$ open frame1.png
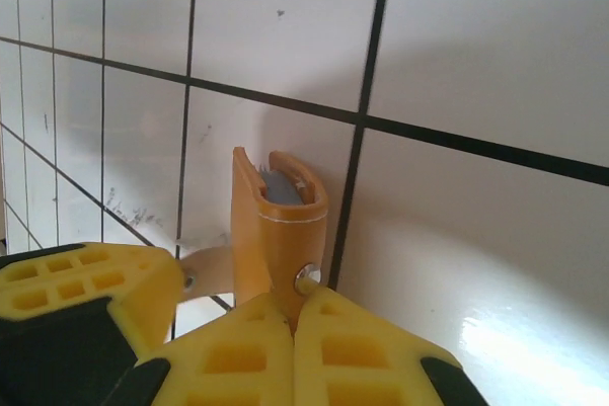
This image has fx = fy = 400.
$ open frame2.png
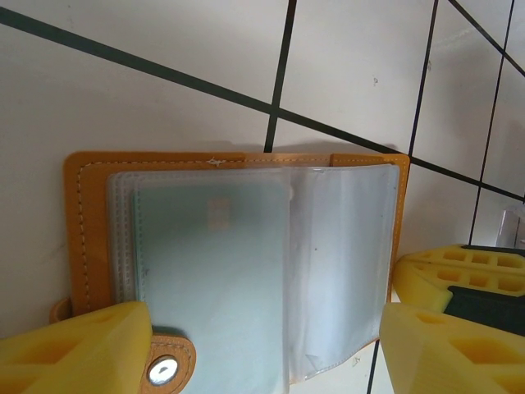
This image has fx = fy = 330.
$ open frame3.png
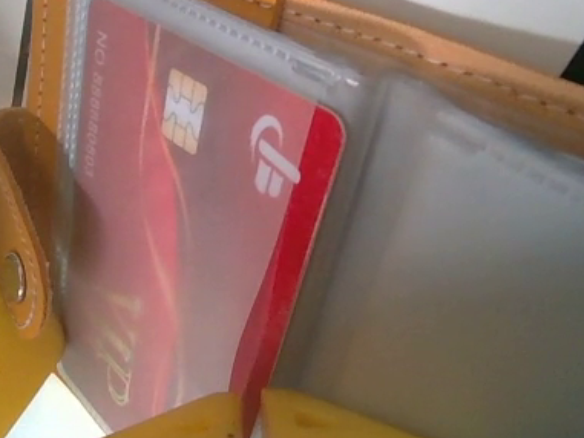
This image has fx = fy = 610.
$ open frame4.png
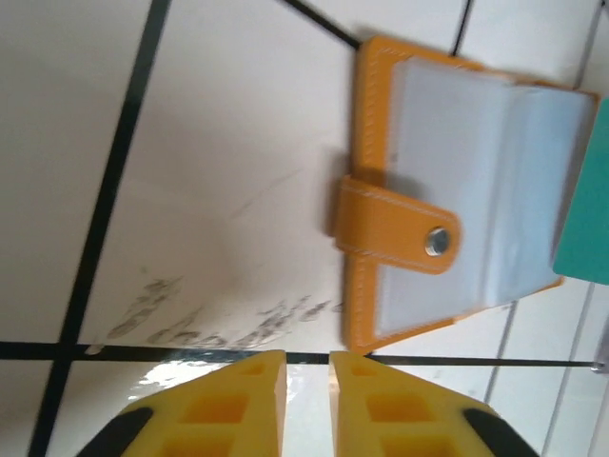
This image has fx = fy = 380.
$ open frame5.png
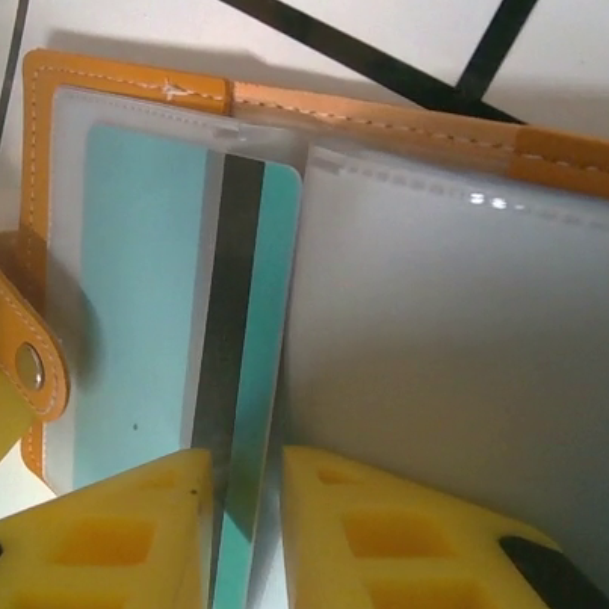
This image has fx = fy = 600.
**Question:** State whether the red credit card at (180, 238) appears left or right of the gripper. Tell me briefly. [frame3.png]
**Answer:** Left for the red credit card at (180, 238).

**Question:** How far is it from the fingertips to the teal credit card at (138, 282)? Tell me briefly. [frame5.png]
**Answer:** roughly 38mm

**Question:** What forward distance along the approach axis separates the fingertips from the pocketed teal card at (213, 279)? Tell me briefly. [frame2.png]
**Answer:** 20mm.

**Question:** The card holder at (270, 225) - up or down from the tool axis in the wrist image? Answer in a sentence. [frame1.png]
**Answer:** Head up to aim at the card holder at (270, 225).

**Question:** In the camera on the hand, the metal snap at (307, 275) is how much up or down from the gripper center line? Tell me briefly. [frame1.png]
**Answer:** 12mm up in the wrist view.

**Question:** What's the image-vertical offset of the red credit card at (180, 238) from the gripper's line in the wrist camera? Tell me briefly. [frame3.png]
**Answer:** Approximately 25mm up.

